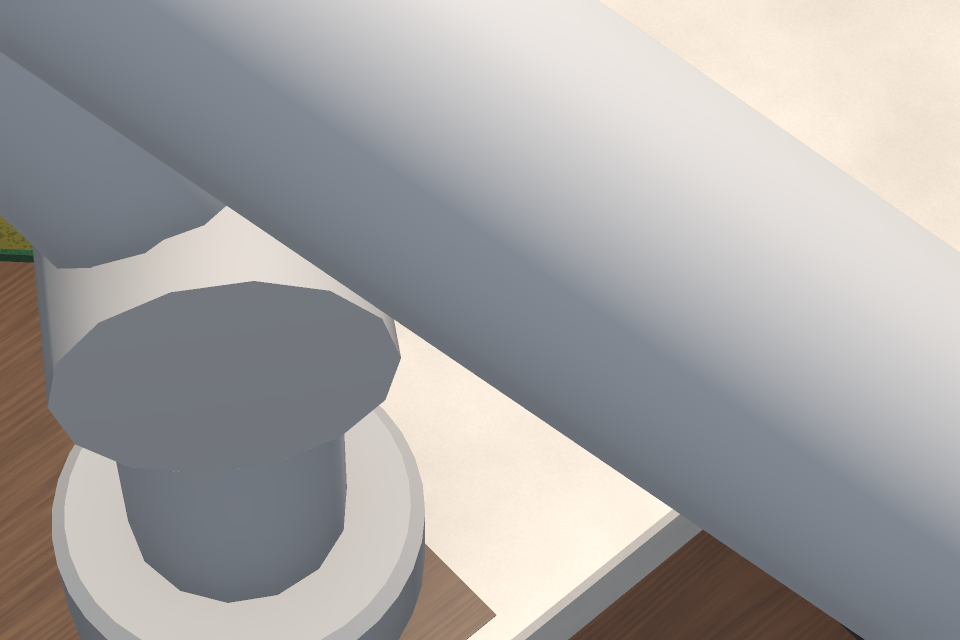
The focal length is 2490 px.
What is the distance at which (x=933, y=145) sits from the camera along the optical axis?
2.675 ft

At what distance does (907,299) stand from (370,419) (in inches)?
13.62

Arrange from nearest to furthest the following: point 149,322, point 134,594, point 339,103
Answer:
point 339,103 → point 149,322 → point 134,594

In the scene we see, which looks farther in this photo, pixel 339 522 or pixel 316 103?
pixel 339 522

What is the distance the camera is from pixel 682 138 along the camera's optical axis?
1.243 ft

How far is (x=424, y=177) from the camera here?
14.68 inches

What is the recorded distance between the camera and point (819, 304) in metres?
0.377

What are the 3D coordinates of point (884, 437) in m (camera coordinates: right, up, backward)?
(0.061, -0.018, -0.377)

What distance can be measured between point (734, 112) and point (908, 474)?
2.45 inches

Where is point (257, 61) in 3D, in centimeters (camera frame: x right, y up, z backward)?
(-3.3, 3.8, -37.0)

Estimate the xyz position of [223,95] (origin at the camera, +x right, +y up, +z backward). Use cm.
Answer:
(-3.8, 3.4, -37.3)

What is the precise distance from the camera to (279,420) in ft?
1.901

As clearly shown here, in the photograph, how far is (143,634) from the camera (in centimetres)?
67.4

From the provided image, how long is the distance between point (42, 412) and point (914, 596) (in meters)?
0.416

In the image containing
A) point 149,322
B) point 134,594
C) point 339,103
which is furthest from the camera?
point 134,594

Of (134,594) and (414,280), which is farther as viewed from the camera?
(134,594)

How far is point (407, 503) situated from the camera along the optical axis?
69.8 cm

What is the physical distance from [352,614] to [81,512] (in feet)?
0.270

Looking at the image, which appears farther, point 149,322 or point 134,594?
point 134,594

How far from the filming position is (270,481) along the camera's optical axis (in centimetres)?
63.0

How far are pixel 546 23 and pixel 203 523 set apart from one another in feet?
0.966

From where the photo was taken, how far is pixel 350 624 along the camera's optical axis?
26.69 inches

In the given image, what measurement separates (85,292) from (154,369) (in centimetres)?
2.5
